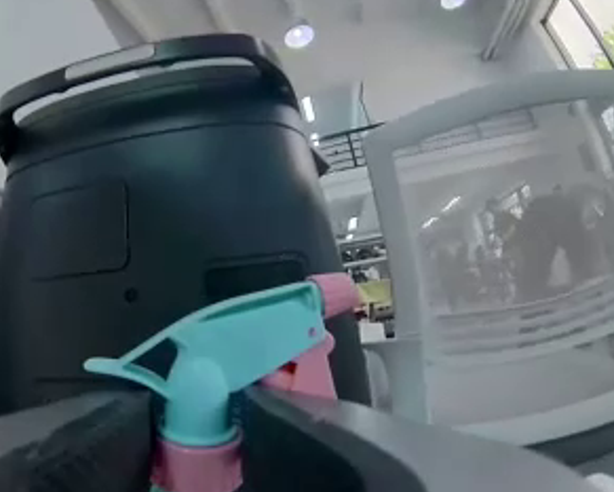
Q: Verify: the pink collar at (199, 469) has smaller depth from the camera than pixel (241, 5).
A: yes
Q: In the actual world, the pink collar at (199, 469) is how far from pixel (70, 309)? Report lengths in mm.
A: 330 mm
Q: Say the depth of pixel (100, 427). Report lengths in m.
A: 0.063 m
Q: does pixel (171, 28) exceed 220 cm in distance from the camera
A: yes
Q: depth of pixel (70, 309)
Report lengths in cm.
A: 30.7 cm
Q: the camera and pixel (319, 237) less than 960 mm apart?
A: yes
